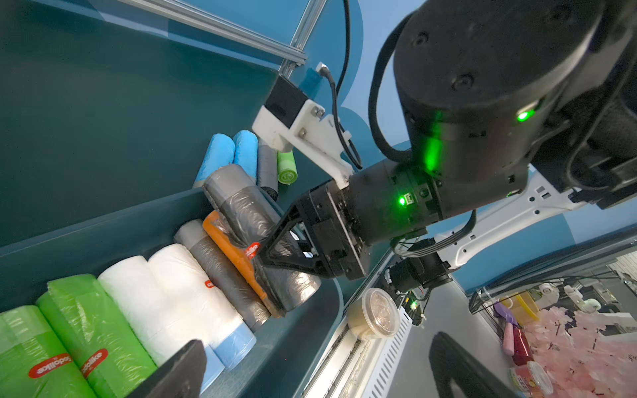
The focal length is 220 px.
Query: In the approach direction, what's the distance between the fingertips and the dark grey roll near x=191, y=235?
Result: Approximately 17.1 cm.
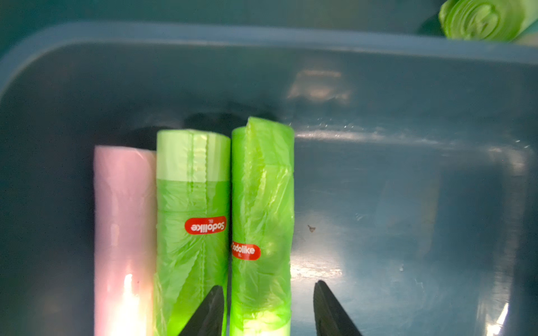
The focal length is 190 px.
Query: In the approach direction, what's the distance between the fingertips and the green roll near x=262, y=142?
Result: Approximately 3.8 cm.
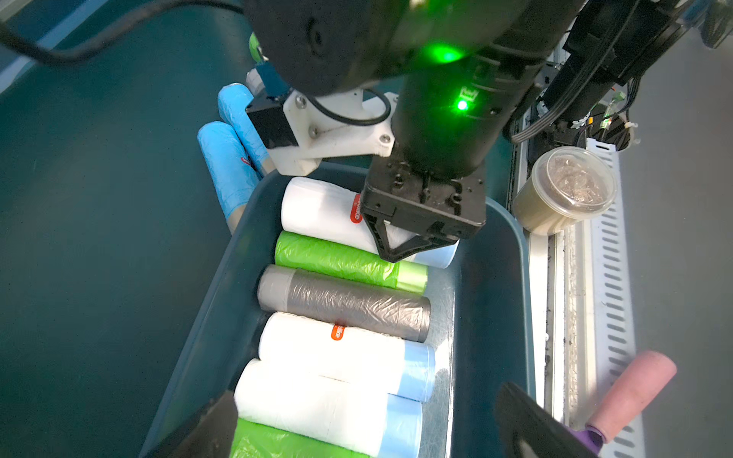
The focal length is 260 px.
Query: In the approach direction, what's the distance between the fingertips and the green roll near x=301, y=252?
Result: Approximately 15.5 cm.
